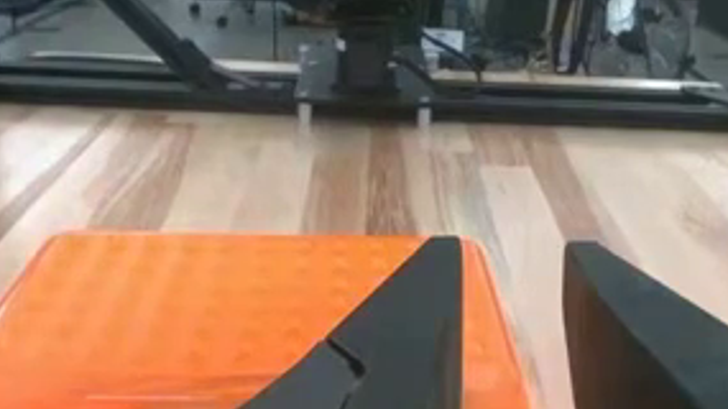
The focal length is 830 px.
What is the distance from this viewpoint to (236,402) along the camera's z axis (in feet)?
0.99

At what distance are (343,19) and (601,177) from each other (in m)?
0.26

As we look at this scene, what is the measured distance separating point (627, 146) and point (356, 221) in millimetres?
285

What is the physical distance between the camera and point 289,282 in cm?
36.2

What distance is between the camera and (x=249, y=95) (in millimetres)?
760

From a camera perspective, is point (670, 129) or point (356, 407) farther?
point (670, 129)

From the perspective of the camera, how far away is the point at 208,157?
2.158 feet

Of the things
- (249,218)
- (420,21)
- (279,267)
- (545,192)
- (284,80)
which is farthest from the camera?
(284,80)

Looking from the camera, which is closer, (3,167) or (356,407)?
(356,407)

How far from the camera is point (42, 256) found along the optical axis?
386 mm

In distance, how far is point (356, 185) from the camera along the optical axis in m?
0.62

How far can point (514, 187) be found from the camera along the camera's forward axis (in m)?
0.62

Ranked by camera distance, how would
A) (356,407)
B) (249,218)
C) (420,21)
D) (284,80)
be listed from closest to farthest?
1. (356,407)
2. (249,218)
3. (420,21)
4. (284,80)

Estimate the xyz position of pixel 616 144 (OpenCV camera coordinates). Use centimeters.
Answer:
(22.5, -5.3, 72.2)

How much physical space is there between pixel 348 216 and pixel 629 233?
193 mm

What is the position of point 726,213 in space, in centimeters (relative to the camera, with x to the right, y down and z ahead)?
(26.6, 0.7, 59.3)

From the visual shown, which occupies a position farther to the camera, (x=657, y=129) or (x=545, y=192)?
(x=657, y=129)

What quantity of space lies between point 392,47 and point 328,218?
231 mm

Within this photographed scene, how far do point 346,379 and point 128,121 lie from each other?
689 mm

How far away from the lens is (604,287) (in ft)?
0.29

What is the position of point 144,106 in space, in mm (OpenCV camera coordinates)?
(-196, -90, 765)

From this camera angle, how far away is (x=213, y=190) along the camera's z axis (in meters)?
0.60

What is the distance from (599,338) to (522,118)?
2.261 feet
